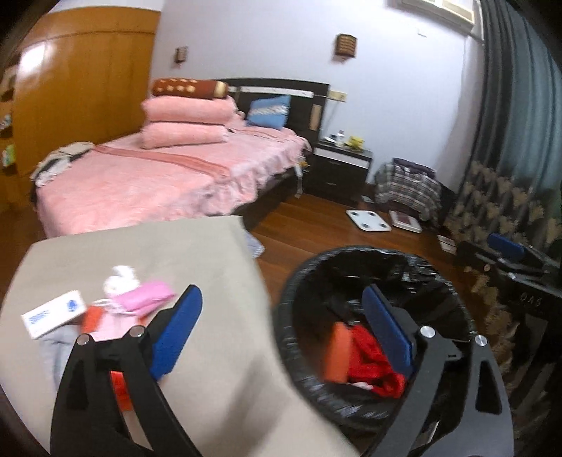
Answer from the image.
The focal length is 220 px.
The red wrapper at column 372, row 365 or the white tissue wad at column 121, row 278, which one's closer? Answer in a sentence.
Checking the white tissue wad at column 121, row 278 against the red wrapper at column 372, row 365, the one with less depth is the white tissue wad.
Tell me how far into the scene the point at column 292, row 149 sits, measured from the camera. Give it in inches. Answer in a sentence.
The camera's distance to the point at column 292, row 149 comes out to 62.9 in.
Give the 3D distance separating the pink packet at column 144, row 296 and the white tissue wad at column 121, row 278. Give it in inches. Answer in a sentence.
A string stretched from the pink packet at column 144, row 296 to the white tissue wad at column 121, row 278 would measure 2.1 in.
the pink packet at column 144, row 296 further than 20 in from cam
no
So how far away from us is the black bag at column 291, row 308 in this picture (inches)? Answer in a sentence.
Measured from the camera, the black bag at column 291, row 308 is 10.9 in away.
